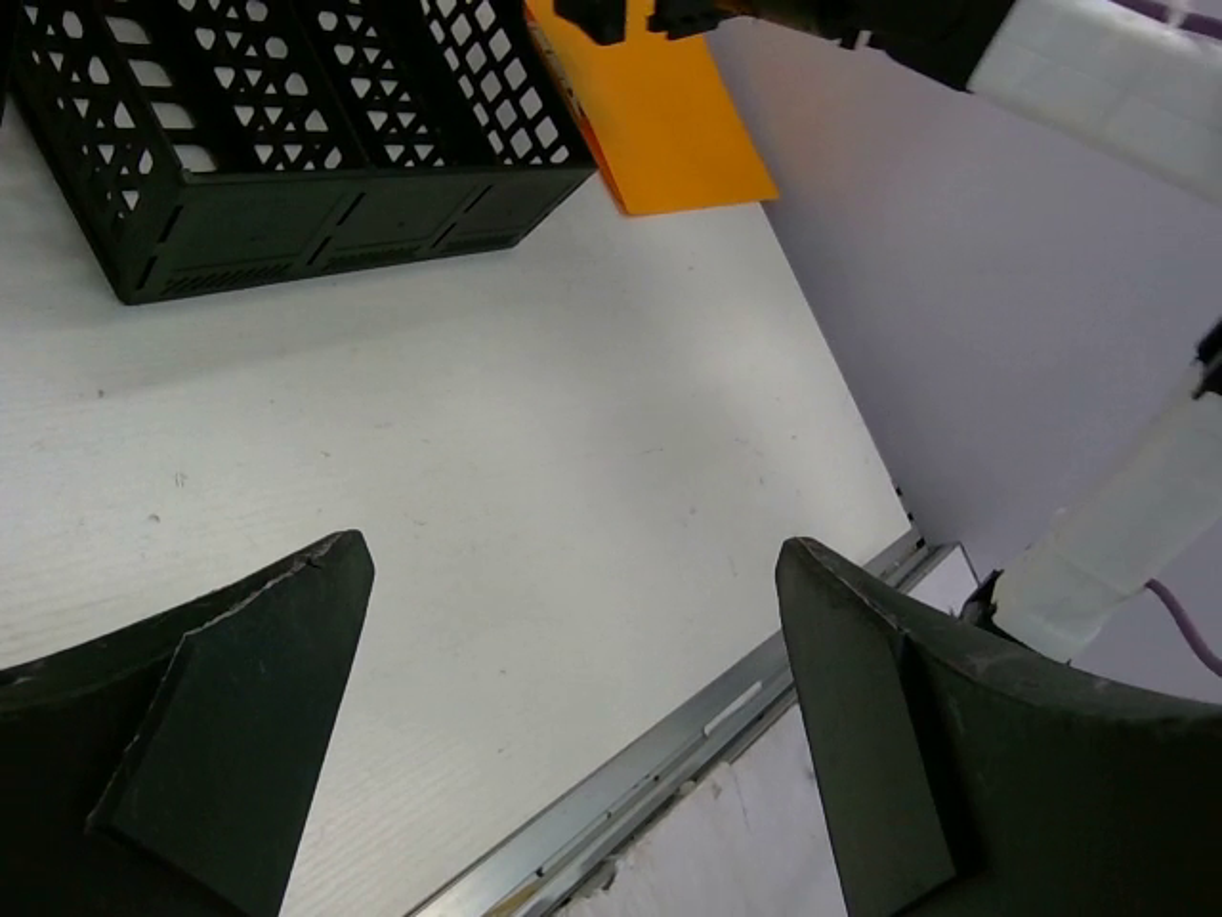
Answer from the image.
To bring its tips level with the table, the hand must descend 214 mm.
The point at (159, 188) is 75 mm above the table.
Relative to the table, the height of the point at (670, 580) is 0 mm.
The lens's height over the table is 324 mm.
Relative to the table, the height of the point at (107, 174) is 41 mm.
